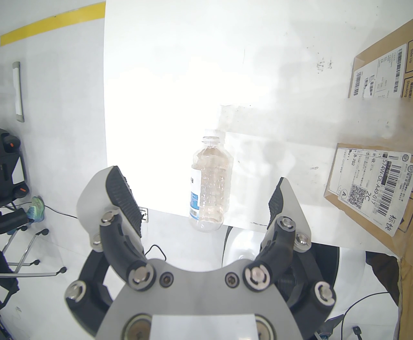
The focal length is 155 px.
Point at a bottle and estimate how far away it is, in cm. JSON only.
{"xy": [210, 186], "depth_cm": 23.4}
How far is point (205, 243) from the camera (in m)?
1.014
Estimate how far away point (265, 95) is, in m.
0.256
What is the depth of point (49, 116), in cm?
107.2
